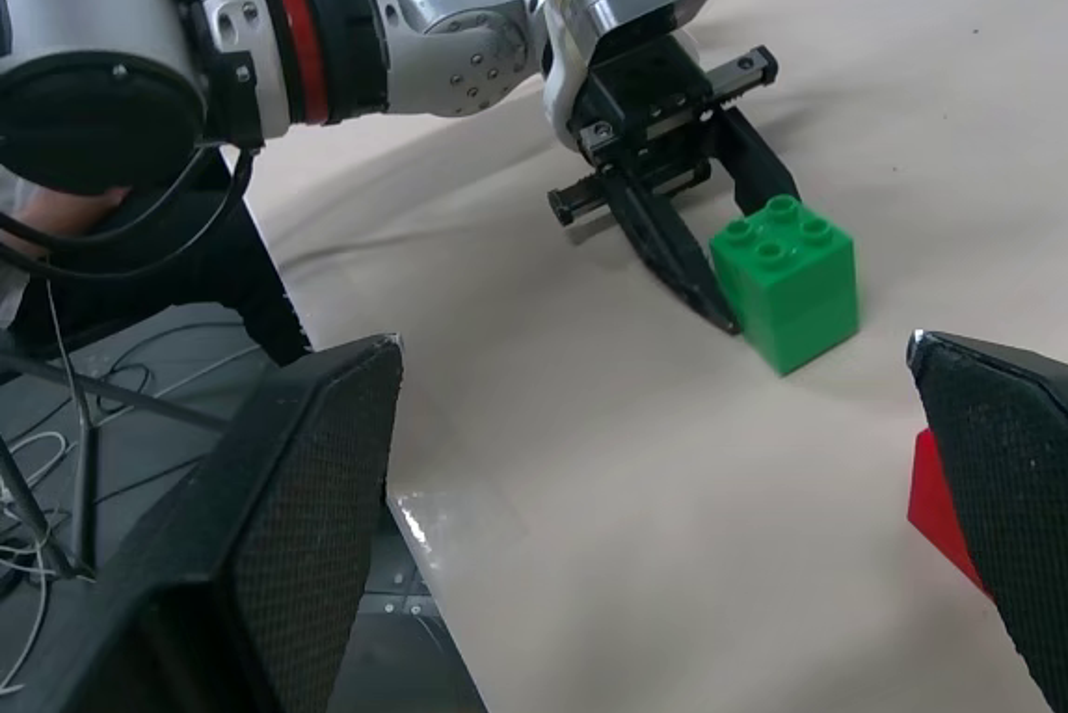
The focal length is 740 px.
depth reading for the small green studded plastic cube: 203 millimeters
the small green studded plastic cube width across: 39 millimeters
